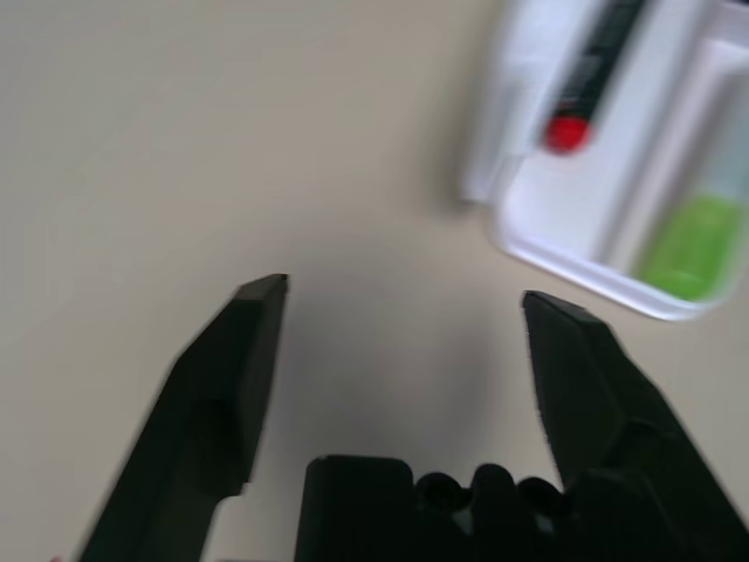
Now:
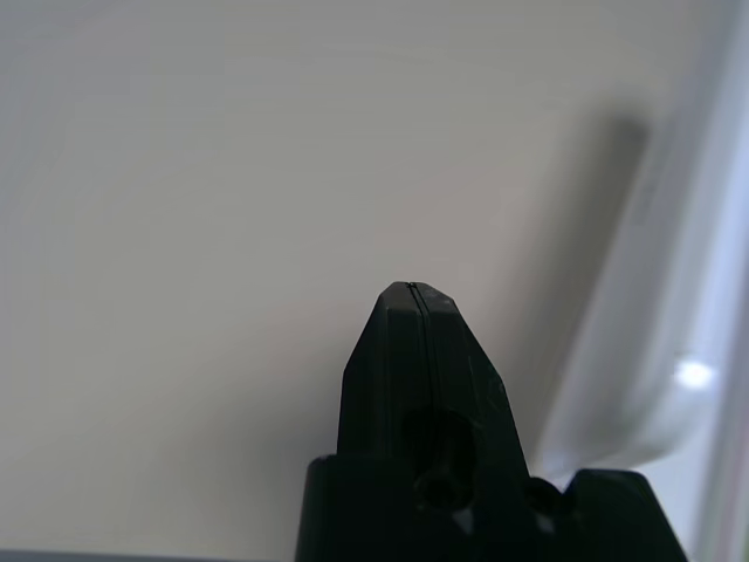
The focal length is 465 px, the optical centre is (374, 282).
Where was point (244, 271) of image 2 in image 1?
[198, 85]
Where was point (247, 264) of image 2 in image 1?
[201, 78]
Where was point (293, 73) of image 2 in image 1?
out of view
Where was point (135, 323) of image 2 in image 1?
[102, 138]
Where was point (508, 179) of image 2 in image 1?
out of view
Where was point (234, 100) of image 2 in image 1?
out of view
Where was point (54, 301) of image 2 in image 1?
[21, 123]
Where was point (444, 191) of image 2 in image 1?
out of view
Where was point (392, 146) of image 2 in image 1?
out of view
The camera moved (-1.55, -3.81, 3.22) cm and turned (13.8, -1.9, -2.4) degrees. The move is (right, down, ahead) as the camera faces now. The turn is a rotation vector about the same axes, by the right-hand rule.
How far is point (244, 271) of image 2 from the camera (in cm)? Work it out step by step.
Same point in image 1: (198, 85)
Lens distortion: small
Corrected for the turn = (198, 85) rotated by (-13.8, 1.9, 2.4) degrees = (232, 202)
Shift in y = 202 - 271 = -69 px
Pixels from centre = 202 - 282 = -80 px
Depth = (focal length · move down - pixels from centre · move ahead) / shift = (465 · (-3.81) - (-80) · 3.22) / (-69) = (-1771.65 - (-257.6)) / (-69) = -1514.05 / (-69) = 21.9 cm
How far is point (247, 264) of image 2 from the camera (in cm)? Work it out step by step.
Same point in image 1: (201, 78)
Lens distortion: small
Corrected for the turn = (201, 78) rotated by (-13.8, 1.9, 2.4) degrees = (236, 196)
Shift in y = 196 - 264 = -68 px
Pixels from centre = 196 - 282 = -86 px
Depth = (focal length · move down - pixels from centre · move ahead) / shift = (465 · (-3.81) - (-86) · 3.22) / (-68) = (-1771.65 - (-276.92)) / (-68) = -1494.73 / (-68) = 22.0 cm
